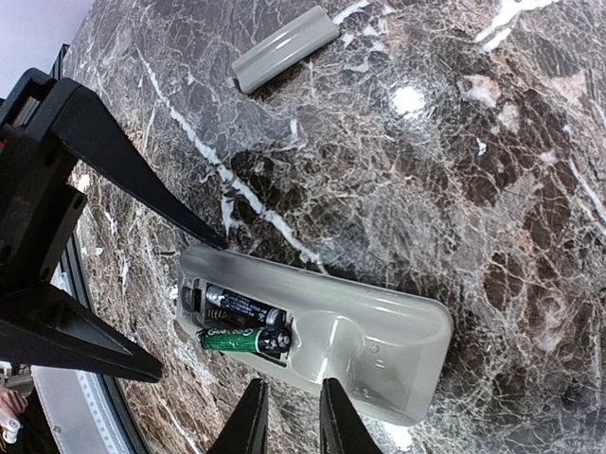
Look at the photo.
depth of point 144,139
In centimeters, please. Maybe 21.5 centimeters.
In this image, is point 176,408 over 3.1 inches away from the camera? yes
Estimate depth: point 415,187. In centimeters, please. Close to 11.4 centimeters.
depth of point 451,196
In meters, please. Its depth is about 0.107 meters.
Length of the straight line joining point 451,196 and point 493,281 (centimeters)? I'd say 3.4 centimeters.
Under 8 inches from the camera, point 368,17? yes
